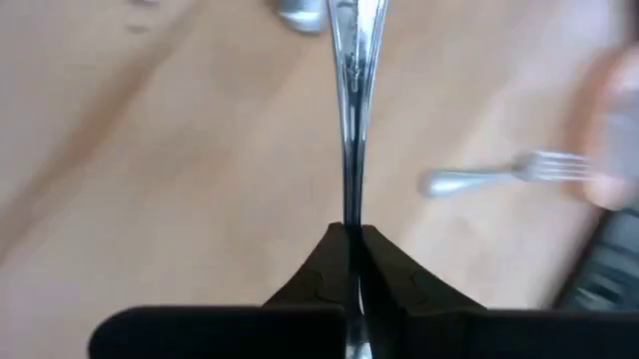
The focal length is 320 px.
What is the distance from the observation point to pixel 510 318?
0.04 meters

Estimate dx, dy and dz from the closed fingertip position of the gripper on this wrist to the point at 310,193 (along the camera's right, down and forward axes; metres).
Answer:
(-0.017, -0.011, 0.075)

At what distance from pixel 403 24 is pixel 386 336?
0.579ft

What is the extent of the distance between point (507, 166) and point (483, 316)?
286 mm

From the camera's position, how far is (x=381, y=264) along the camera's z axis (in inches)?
2.98

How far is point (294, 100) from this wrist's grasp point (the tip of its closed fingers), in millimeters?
86

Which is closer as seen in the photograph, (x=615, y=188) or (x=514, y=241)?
(x=514, y=241)

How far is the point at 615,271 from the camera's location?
16.28 inches

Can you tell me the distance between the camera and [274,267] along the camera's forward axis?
18.4 cm

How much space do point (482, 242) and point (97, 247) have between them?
0.948 ft

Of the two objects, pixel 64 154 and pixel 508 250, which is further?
pixel 508 250

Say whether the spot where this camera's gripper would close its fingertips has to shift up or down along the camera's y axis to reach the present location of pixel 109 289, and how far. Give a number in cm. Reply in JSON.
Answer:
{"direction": "down", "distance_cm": 3.0}

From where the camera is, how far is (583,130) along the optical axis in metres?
0.34

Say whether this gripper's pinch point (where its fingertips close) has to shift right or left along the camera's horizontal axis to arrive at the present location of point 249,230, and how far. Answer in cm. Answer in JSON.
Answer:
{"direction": "left", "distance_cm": 4.8}

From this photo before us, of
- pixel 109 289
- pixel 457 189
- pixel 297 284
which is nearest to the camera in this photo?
pixel 297 284

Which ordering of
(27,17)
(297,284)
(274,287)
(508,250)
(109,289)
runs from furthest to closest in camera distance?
(508,250), (274,287), (109,289), (27,17), (297,284)

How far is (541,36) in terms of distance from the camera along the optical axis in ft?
0.86

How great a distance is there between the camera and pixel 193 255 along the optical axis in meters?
0.16

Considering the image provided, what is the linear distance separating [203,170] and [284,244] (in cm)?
6.3

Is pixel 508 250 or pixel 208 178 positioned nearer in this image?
pixel 208 178

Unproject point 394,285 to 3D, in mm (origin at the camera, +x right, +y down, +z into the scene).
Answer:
(15, 21, 67)

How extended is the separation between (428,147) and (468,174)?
0.06 metres

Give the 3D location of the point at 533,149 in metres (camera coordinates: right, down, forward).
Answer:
(0.197, -0.030, 0.298)

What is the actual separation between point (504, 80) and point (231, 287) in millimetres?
248

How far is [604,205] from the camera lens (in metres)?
0.41

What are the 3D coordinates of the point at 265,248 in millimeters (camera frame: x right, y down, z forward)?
(-30, 37, 178)

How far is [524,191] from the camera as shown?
1.016ft
